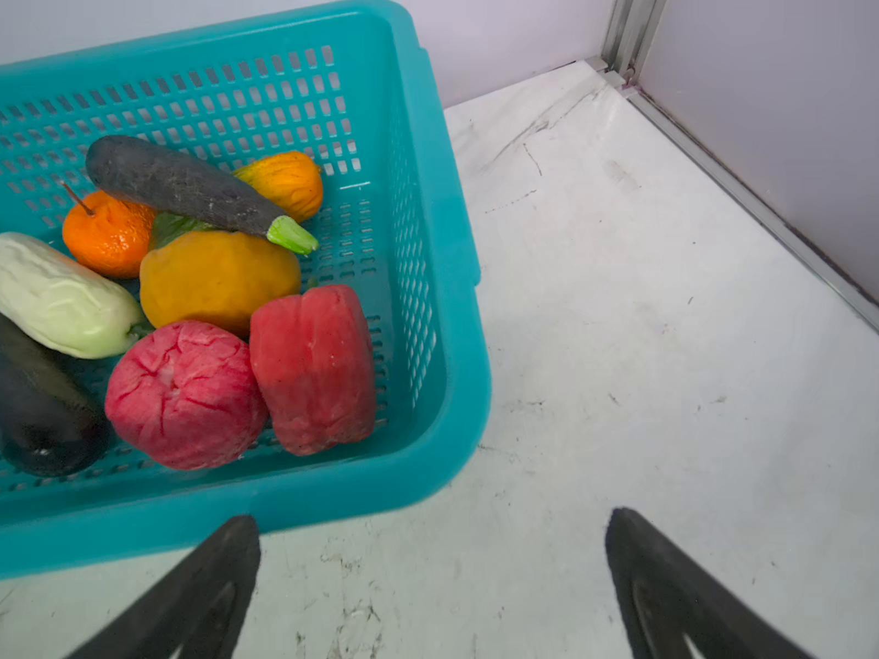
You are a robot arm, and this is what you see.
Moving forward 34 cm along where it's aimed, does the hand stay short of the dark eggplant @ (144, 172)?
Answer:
no
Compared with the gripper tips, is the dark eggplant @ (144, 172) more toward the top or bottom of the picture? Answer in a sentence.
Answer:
The dark eggplant @ (144, 172) is closer to the top edge than the gripper tips.
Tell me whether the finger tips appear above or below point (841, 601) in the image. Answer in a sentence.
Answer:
The finger tips appear above point (841, 601) in the image.
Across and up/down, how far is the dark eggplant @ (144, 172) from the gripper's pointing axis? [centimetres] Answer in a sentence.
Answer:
The alignment correction needed for the dark eggplant @ (144, 172) in the gripper's own frame is 15.6 cm left and 6.3 cm up.
